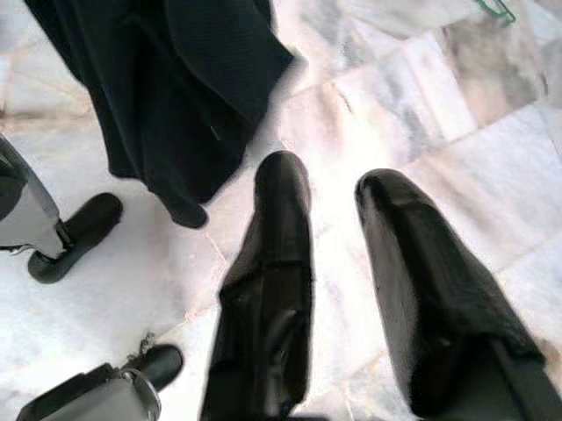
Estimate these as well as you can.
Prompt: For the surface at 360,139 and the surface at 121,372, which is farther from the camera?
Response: The surface at 360,139 is farther.

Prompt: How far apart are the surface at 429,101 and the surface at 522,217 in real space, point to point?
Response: Best guess: 361 millimeters.

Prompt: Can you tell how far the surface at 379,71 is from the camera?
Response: About 886 millimeters from the camera.

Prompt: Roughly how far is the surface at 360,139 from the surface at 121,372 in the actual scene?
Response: Just about 667 millimeters.

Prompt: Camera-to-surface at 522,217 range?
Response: It's roughly 859 millimeters from the lens.

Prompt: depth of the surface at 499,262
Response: Depth: 813 millimeters.

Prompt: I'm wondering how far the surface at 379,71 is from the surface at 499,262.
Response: Estimated: 535 millimeters.

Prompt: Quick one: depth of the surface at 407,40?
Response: It's about 931 millimeters away.

